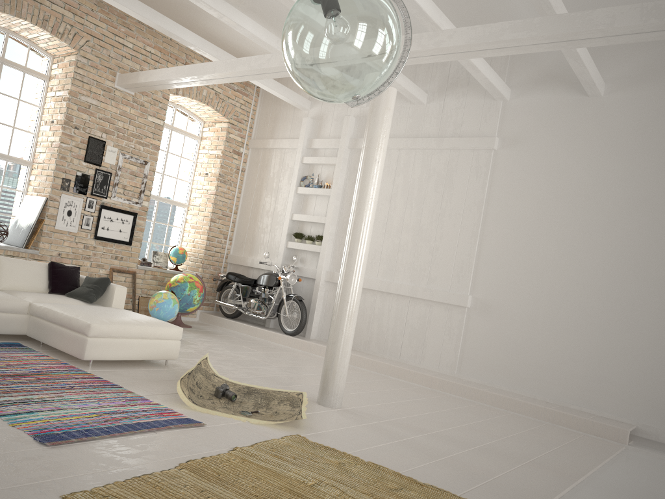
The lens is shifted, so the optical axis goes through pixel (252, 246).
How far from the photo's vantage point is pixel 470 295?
8.07m

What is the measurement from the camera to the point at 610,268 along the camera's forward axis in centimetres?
704

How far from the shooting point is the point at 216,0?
6880 mm

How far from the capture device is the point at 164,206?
34.9 ft

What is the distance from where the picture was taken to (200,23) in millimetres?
9105

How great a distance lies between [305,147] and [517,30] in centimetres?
542

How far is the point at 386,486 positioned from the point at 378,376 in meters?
4.53

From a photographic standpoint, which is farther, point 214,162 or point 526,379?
point 214,162

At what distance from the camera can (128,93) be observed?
29.4 ft

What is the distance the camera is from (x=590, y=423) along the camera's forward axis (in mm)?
6436

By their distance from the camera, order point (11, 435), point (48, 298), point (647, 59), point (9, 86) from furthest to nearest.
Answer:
point (9, 86)
point (647, 59)
point (48, 298)
point (11, 435)

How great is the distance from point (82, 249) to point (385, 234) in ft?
15.2

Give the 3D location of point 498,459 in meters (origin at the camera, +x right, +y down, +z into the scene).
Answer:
(1.98, 1.72, 4.67)

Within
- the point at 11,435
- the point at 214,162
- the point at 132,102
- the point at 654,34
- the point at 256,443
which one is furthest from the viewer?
the point at 214,162

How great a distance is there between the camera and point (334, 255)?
9575mm

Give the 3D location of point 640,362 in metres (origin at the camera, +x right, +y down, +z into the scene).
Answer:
(4.49, 1.34, 6.70)

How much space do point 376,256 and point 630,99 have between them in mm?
3880

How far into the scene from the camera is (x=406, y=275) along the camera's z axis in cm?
871

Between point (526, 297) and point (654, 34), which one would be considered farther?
point (526, 297)

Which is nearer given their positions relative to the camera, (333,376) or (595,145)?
(333,376)

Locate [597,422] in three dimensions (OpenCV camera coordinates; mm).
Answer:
(3813, 1938, 6397)

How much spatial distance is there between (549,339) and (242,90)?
6661 mm

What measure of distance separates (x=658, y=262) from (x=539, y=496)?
425 cm
